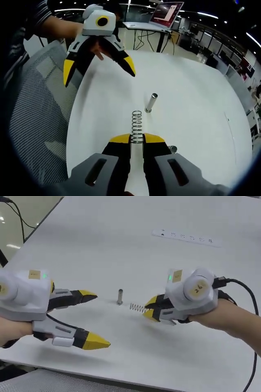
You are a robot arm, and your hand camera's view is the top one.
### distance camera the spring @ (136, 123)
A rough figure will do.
It's about 18 cm away.

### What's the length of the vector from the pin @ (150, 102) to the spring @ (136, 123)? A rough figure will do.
Estimated: 5 cm.

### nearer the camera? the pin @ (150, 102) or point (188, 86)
Should be the pin @ (150, 102).

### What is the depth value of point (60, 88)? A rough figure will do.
Its depth is about 17 cm.

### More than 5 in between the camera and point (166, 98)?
Yes.

